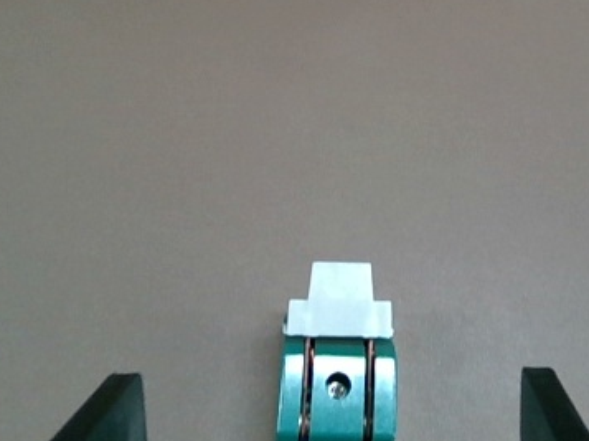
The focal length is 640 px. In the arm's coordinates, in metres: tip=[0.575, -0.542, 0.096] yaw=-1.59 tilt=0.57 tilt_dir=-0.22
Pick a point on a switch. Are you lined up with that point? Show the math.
Switch: at (339, 420)
Going straight down, the gripper lands at: (325, 403)
Gap right in the picture ≈ 0.005 m
Gap up in the picture ≈ -0.005 m
Picture right, in the arm's axes = (cos(yaw), sin(yaw)) = (cos(-1.59), sin(-1.59)) = (-0.019, -1.000)
Picture up, in the arm's axes = (-sin(yaw), cos(yaw)) = (1.000, -0.019)
Move = gap right × picture right + gap up × picture up = 0.005 × (-0.019, -1.000) + (-0.005) × (1.000, -0.019) = (-0.005, -0.005) m
Goal = tip + move = (0.575, -0.542) + (-0.005, -0.005) = (0.570, -0.547) m
Length of the move = √((-0.005)² + (-0.005)²) = 0.007 m
Lined up (within 0.02 m)? 0.007 < 0.02, so yes
